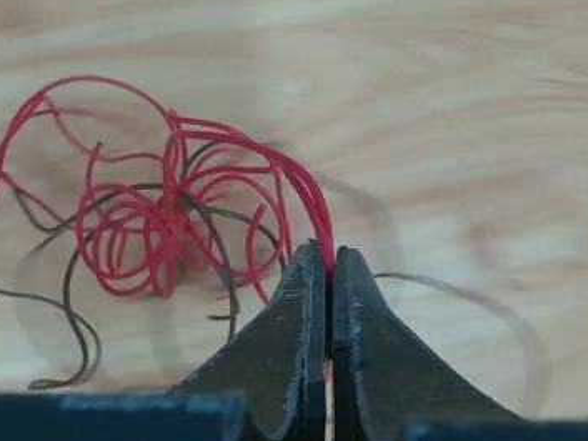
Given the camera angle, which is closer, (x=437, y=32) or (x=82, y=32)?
(x=82, y=32)

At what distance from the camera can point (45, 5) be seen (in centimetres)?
33.7

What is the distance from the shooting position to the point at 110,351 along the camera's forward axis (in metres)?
0.342

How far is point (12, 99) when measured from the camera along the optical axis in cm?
33.4

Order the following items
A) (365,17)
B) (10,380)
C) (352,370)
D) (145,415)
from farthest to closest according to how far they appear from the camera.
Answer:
1. (365,17)
2. (10,380)
3. (352,370)
4. (145,415)

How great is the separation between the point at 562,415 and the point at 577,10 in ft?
0.740

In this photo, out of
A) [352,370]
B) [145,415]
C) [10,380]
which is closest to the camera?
[145,415]

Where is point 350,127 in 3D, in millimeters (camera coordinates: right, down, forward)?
(29, -48, 367)

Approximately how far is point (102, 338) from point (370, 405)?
286mm

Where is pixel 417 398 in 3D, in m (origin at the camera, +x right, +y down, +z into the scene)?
(0.013, 0.019, 0.076)

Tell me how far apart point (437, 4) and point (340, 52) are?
2.42 inches

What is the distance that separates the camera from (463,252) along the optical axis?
378 millimetres

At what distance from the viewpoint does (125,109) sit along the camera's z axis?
1.130 ft

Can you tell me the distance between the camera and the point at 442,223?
376 millimetres

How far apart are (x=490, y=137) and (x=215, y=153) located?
14.8 cm

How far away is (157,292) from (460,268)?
15.5cm

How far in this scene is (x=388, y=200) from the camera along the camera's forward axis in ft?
1.215

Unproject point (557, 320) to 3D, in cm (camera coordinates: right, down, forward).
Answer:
(14.4, 5.4, 38.9)

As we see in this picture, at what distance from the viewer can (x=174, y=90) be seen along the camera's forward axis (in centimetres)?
34.9

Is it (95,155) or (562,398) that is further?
(562,398)

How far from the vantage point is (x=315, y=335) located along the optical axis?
0.098m

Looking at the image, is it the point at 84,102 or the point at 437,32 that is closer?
the point at 84,102

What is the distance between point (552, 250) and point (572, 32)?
12.4cm
